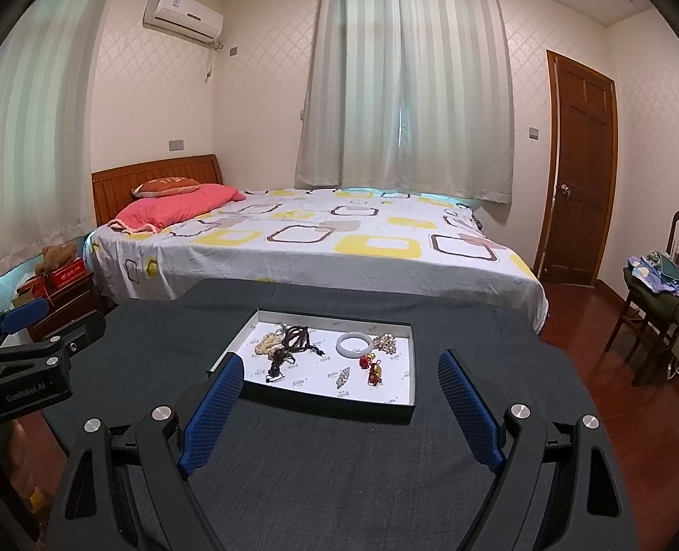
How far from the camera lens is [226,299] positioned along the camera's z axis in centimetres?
70.8

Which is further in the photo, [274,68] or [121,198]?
[274,68]

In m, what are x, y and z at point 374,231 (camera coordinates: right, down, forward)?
(0.129, -0.165, 1.020)

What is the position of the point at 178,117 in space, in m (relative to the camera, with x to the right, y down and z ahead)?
(-1.325, -1.312, 1.736)

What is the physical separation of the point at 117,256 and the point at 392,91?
2008 millimetres

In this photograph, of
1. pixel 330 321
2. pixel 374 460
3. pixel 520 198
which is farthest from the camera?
pixel 520 198

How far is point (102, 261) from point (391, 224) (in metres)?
1.431

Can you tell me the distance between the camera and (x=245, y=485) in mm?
254

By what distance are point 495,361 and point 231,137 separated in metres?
2.575

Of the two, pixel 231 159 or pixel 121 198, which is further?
pixel 231 159

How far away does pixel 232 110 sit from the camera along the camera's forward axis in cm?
206.5

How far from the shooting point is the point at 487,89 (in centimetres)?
150.2

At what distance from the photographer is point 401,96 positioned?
1695 mm

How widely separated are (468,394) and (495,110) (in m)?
2.244

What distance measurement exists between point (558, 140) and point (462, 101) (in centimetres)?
88.7

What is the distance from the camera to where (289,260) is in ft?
2.691

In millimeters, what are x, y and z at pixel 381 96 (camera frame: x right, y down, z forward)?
(304, -1323, 1730)

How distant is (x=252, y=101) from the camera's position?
200.7 cm

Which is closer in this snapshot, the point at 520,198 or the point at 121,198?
the point at 121,198

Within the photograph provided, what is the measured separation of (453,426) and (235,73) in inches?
111.49

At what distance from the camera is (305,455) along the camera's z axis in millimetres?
305

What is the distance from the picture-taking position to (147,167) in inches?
59.64

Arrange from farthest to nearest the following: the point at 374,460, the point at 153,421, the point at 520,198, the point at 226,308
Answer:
the point at 520,198 → the point at 226,308 → the point at 374,460 → the point at 153,421
